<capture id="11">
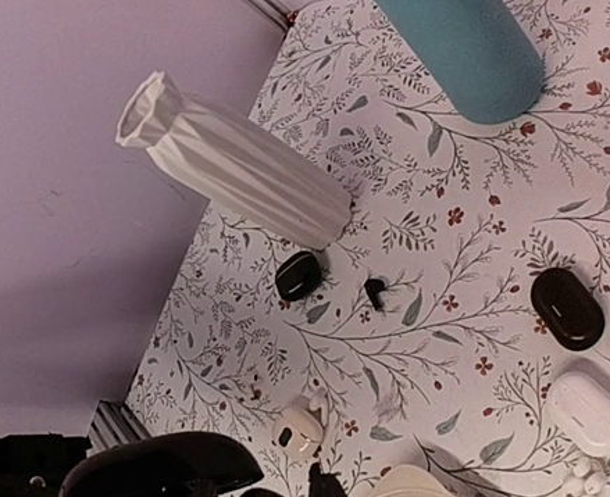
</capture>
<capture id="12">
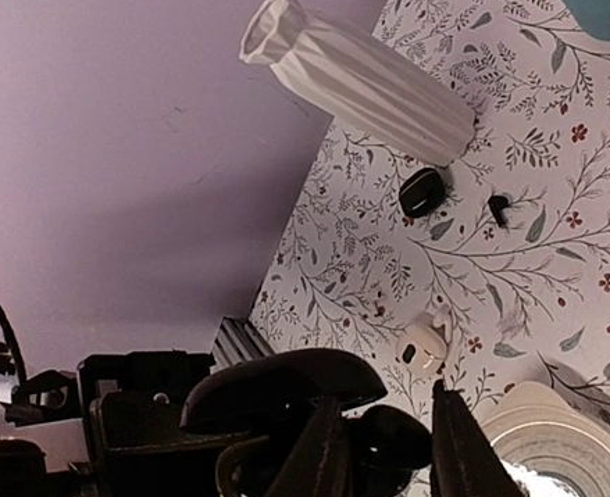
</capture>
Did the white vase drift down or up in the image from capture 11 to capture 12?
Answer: Up.
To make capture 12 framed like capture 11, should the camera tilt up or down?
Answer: Up.
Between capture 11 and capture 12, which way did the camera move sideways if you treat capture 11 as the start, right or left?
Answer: Left.
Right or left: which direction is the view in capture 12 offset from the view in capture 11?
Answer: Left.
